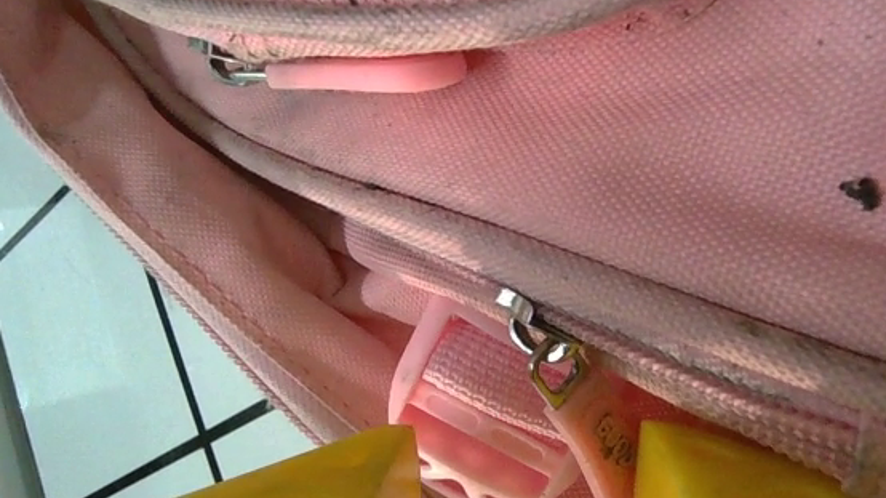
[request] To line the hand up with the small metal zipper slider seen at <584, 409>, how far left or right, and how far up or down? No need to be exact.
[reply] Right: 7 mm, up: 16 mm.
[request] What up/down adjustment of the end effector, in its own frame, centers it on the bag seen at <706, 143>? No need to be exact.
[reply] Up: 49 mm.
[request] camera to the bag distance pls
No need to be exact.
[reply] ~70 mm.
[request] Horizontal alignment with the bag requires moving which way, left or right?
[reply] Right.
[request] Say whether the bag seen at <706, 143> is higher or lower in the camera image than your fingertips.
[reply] Higher.
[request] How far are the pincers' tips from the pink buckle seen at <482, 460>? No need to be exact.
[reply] ~9 mm.
